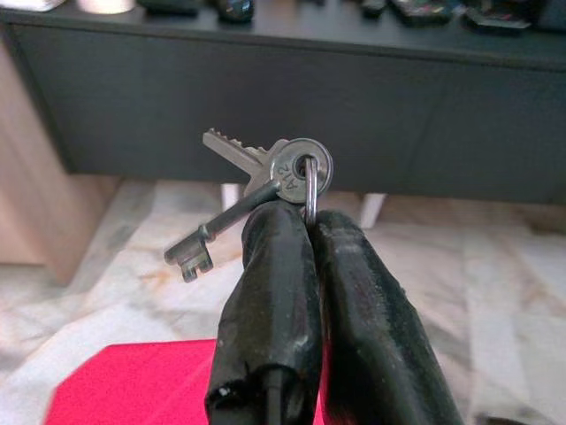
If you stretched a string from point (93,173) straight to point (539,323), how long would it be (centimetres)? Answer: 117.7
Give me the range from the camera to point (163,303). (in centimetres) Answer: 88.0
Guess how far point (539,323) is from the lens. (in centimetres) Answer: 91.8
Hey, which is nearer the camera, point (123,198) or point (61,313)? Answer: point (61,313)
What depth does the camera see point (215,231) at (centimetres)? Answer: 11.1
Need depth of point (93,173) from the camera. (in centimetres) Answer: 84.8
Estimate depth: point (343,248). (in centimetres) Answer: 7.1
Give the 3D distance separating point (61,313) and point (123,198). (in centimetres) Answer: 39.6
